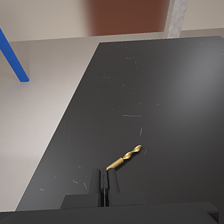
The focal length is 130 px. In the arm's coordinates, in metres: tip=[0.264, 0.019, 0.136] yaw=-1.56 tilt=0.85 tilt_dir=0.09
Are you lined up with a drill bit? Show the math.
Drill bit: at (125, 157)
Going straight down, the gripper lands at: (112, 206)
Gap right in the picture ≈ 0.028 m
Gap up in the picture ≈ 0.065 m
Picture right, in the arm's axes = (cos(yaw), sin(yaw)) = (cos(-1.56), sin(-1.56)) = (0.011, -1.000)
Picture up, in the arm's axes = (-sin(yaw), cos(yaw)) = (1.000, 0.011)
Move = gap right * picture right + gap up * picture up = 0.028 * (0.011, -1.000) + 0.065 * (1.000, 0.011) = (0.065, -0.027) m
Goal = tip + move = (0.264, 0.019) + (0.065, -0.027) = (0.329, -0.008) m
Length of the move = sqrt(0.065^2 + (-0.027)^2) = 0.070 m
Lined up (within 0.02 m)? 0.070 >= 0.02, so no
